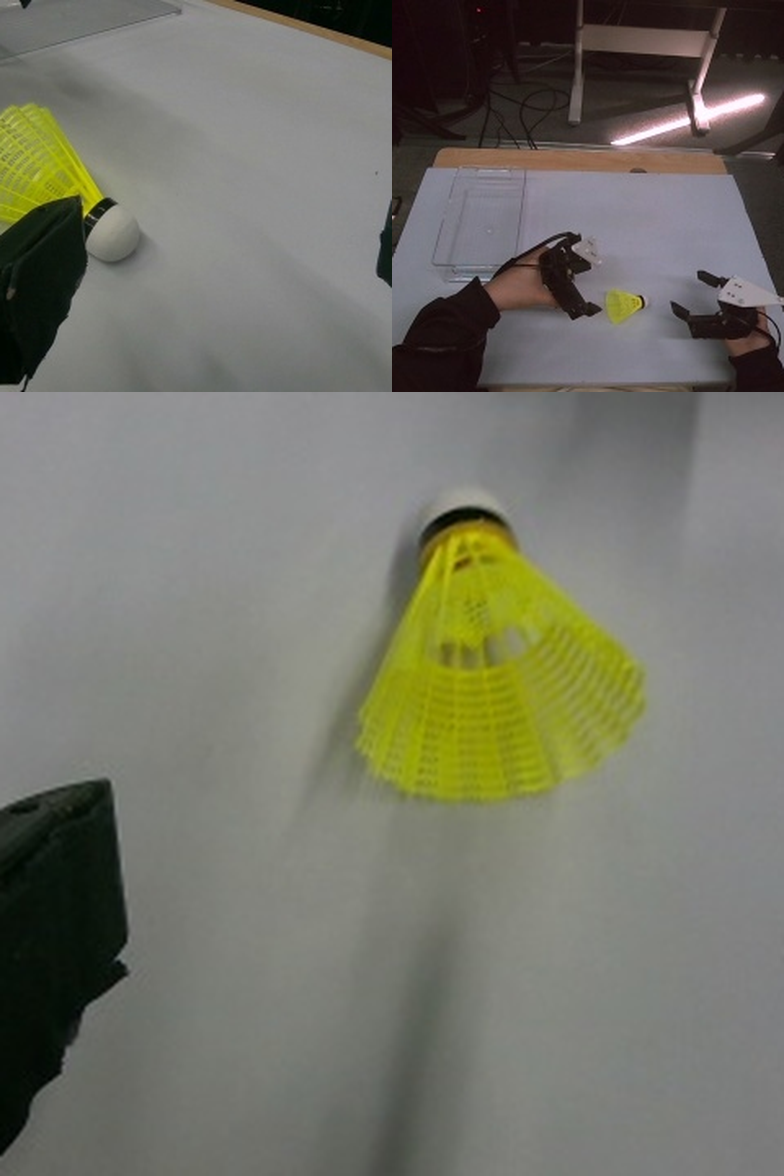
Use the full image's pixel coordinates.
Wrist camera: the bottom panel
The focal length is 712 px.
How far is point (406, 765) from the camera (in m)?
0.184
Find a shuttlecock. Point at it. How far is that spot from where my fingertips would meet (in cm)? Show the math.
Where the fingertips would meet: at (459, 832), depth ~ 11.4 cm
Shuttlecock: at (497, 687), depth ~ 19.3 cm
Forward = object depth - fingertip depth = 19.3 - 11.4 = 7.9 cm
Right of the fingertips ~ 1.7 cm
Down from the fingertips ~ -3.4 cm
Straight-line distance = sqrt(forward**2 + right**2 + down**2) = sqrt(7.9**2 + 1.7**2 + (-3.4)**2) = 8.8 cm
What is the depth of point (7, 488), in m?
0.203
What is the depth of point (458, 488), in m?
0.219
